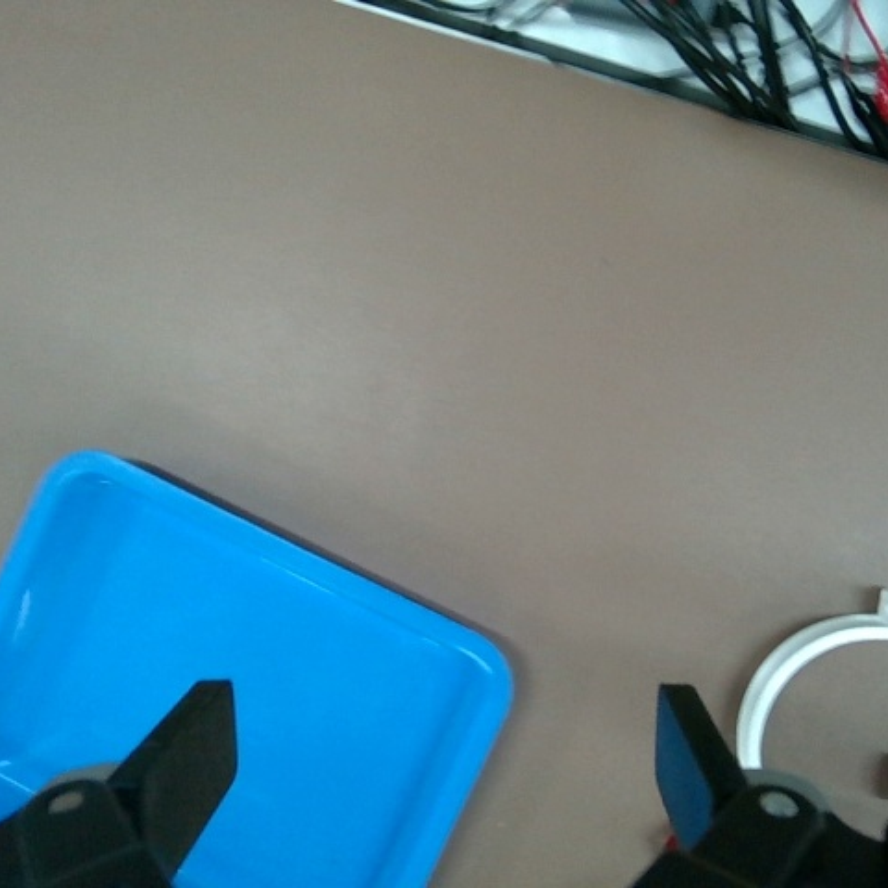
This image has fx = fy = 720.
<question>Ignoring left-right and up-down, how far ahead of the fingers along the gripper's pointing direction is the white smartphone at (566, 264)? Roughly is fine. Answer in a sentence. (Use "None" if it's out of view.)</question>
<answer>None</answer>
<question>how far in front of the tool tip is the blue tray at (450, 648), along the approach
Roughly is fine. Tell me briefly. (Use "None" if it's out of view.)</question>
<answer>Looks like 12 inches.</answer>
